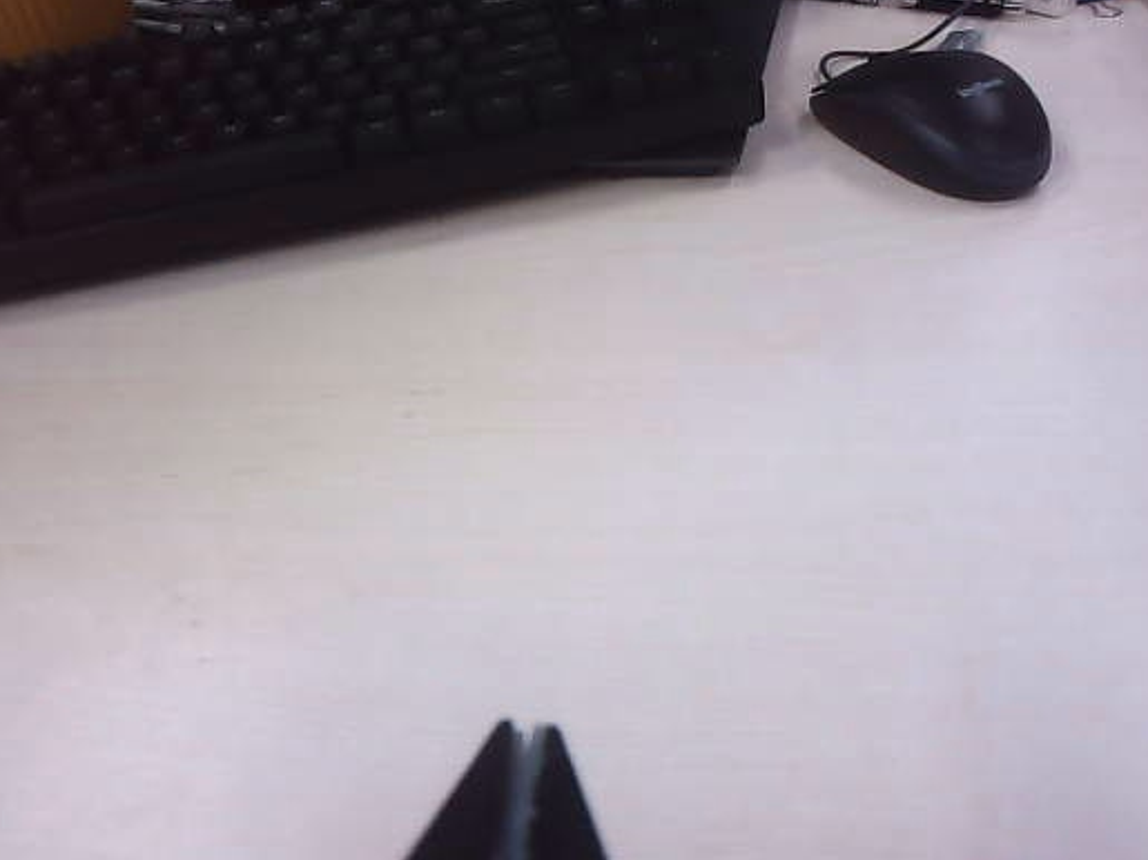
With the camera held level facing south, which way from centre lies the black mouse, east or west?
West
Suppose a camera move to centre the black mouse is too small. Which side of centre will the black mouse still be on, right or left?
Right
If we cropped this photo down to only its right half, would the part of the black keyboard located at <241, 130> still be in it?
No
